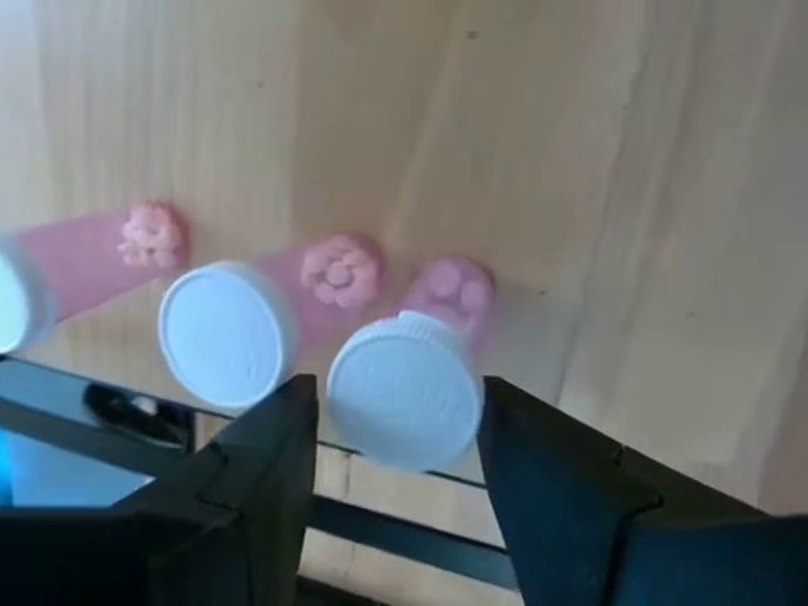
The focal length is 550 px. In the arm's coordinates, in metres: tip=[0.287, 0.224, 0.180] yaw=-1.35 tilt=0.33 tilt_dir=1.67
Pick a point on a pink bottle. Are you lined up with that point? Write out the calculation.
Pink bottle: at (14, 280)
Spot straight below the gripper: (407, 402)
Offset right in the picture ≈ -0.078 m
Offset up in the picture ≈ 0.024 m
Picture right, in the arm's axes = (cos(yaw), sin(yaw)) = (cos(-1.35), sin(-1.35)) = (0.219, -0.976)
Picture up, in the arm's axes = (-sin(yaw), cos(yaw)) = (0.976, 0.219)
Move = offset right × picture right + offset up × picture up = -0.078 × (0.219, -0.976) + 0.024 × (0.976, 0.219) = (0.006, 0.081) m
Target = tip + move = (0.287, 0.224) + (0.006, 0.081) = (0.293, 0.305) m
Distance to move = √(0.006² + 0.081²) = 0.081 m
Lined up (within 0.02 m)? 0.081 ≥ 0.02, so no
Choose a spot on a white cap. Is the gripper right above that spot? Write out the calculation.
White cap: at (404, 379)
Spot straight below the gripper: (407, 402)
Offset right in the picture ≈ 0.004 m
Offset up in the picture ≈ 0.013 m
Picture right, in the arm's axes = (cos(yaw), sin(yaw)) = (cos(-1.35), sin(-1.35)) = (0.219, -0.976)
Picture up, in the arm's axes = (-sin(yaw), cos(yaw)) = (0.976, 0.219)
Move = offset right × picture right + offset up × picture up = 0.004 × (0.219, -0.976) + 0.013 × (0.976, 0.219) = (0.014, -0.001) m
Target = tip + move = (0.287, 0.224) + (0.014, -0.001) = (0.301, 0.223) m
Distance to move = √(0.014² + (-0.001)²) = 0.014 m
Lined up (within 0.02 m)? 0.014 < 0.02, so yes
